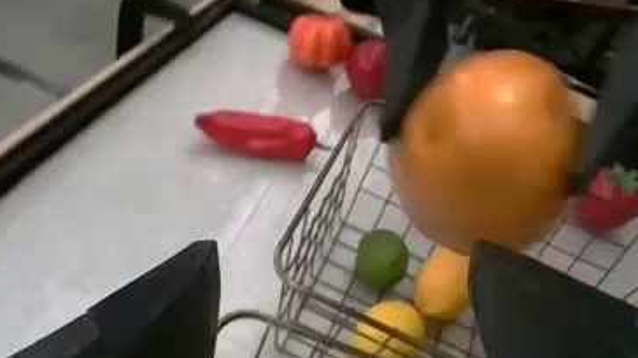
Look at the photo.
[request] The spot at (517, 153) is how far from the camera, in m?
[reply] The camera is 0.154 m from the spot at (517, 153).
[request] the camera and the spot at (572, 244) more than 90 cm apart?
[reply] no
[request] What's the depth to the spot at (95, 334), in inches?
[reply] Depth: 2.7 in.
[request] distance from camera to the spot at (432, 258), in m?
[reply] I'd estimate 0.486 m.
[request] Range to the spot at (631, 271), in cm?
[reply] Around 61.9 cm.
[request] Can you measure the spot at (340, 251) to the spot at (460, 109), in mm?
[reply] Approximately 380 mm.
